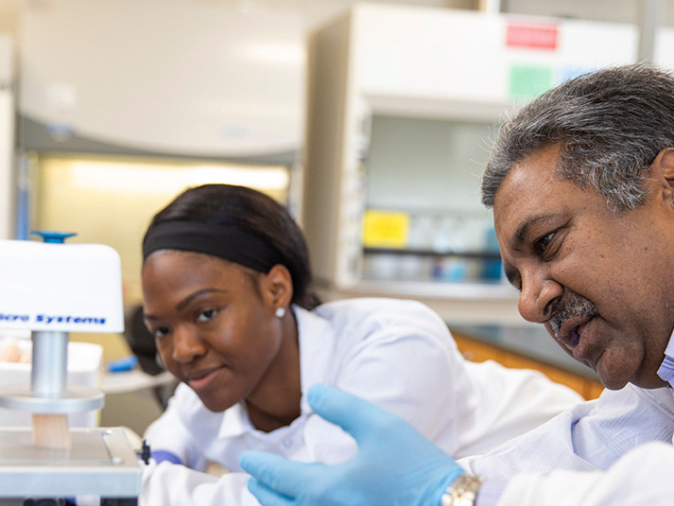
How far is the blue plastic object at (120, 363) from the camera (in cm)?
251.8
